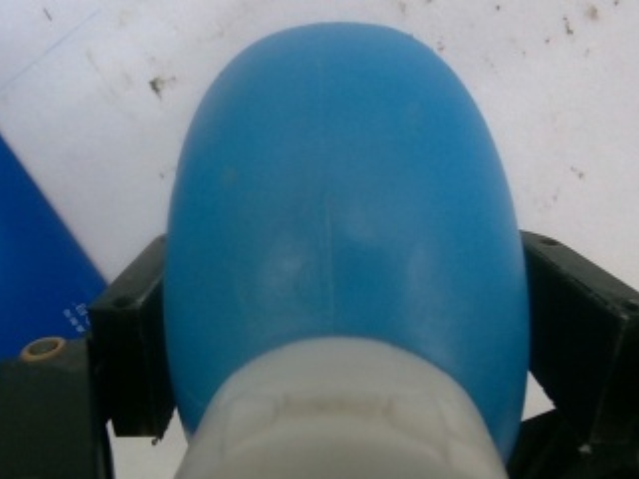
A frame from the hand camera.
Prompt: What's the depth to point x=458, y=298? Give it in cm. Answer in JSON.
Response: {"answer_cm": 6.7}

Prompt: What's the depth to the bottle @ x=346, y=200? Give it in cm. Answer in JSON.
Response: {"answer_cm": 6.6}

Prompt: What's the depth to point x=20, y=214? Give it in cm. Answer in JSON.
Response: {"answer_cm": 20.2}

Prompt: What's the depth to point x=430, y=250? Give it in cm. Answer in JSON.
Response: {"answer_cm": 6.6}

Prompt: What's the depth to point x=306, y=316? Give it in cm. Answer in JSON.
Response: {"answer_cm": 6.2}

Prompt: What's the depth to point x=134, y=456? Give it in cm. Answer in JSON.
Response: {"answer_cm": 27.5}

